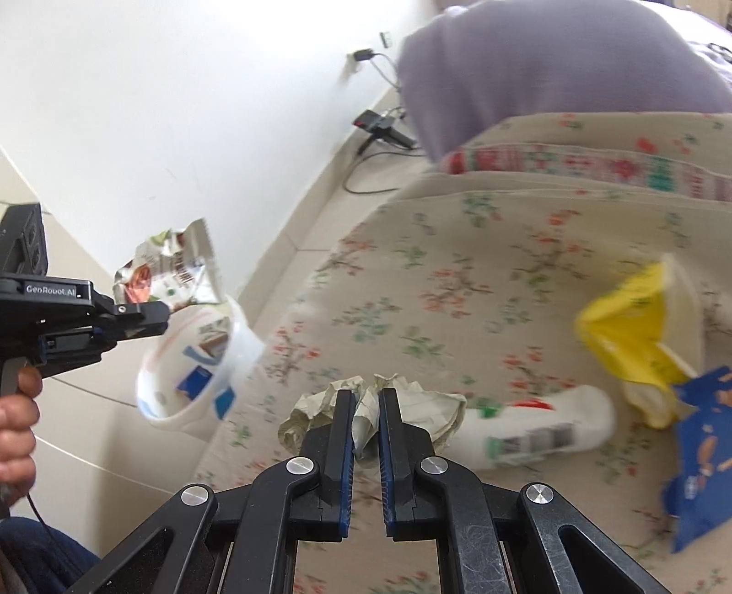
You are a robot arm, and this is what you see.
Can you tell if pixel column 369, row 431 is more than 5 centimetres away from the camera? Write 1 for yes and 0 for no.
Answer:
1
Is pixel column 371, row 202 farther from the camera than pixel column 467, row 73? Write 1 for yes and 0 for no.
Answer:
1
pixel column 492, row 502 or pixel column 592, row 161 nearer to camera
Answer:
pixel column 492, row 502
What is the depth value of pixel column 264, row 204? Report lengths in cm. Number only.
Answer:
79.1
